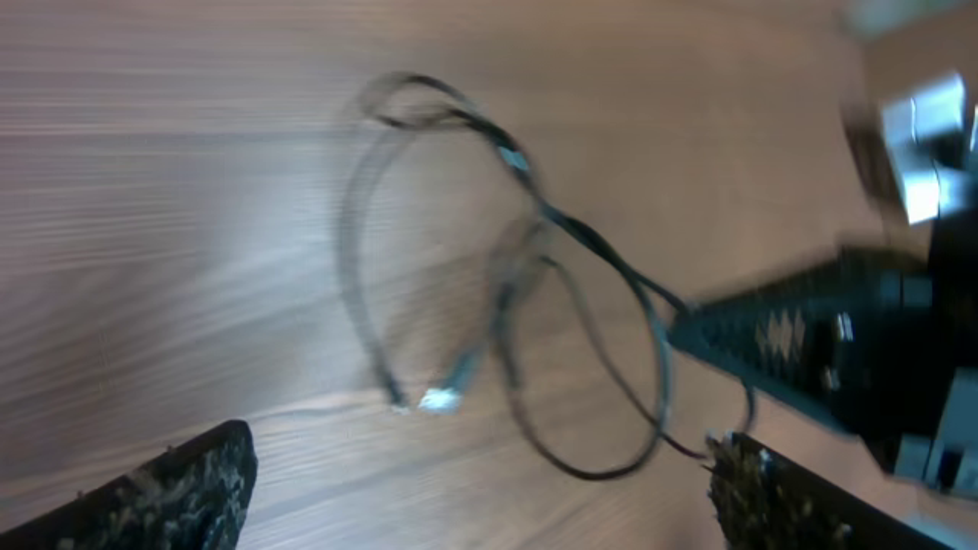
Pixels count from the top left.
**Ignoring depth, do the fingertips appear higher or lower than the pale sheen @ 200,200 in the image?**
lower

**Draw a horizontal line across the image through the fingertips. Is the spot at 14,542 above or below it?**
below

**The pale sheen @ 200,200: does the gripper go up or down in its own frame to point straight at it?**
down

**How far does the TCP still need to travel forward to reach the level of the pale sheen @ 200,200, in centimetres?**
28

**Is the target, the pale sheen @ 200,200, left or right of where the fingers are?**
left

